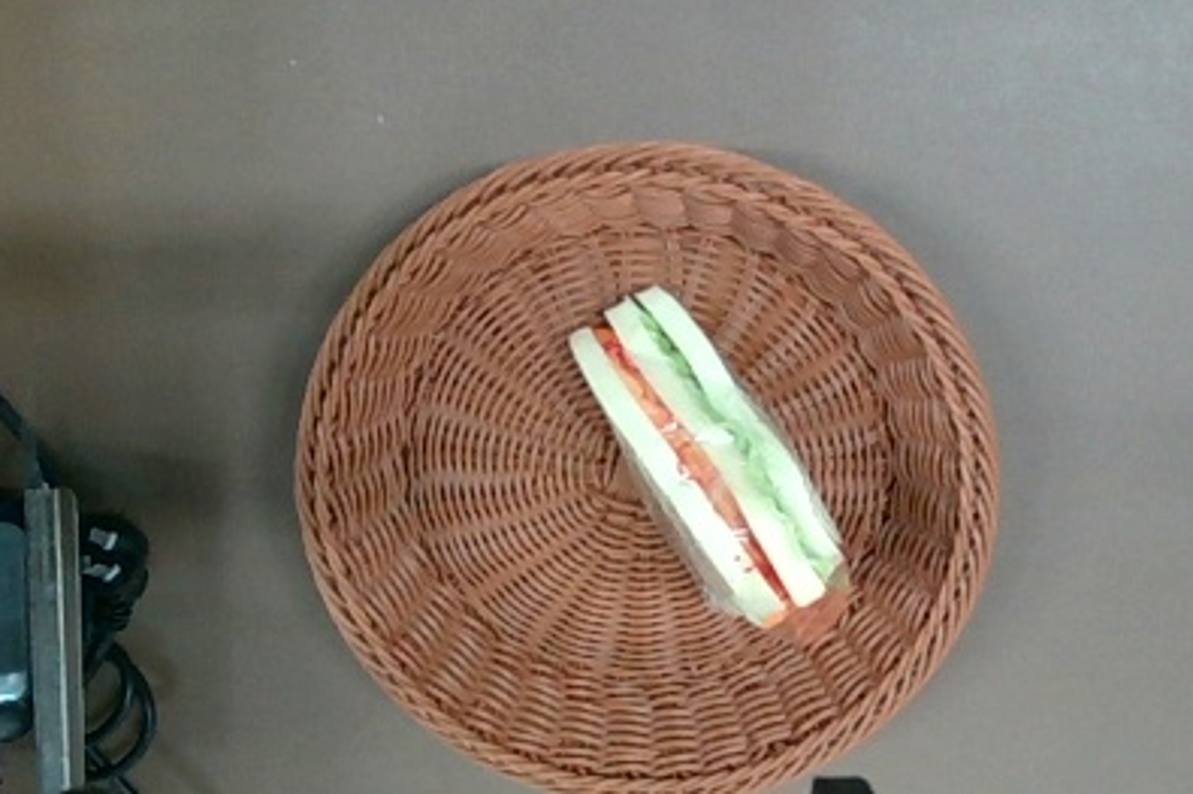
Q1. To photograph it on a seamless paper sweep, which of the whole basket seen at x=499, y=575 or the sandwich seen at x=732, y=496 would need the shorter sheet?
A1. The sandwich.

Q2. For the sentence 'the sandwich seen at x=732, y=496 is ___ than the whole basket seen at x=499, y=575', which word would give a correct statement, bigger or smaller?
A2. Smaller.

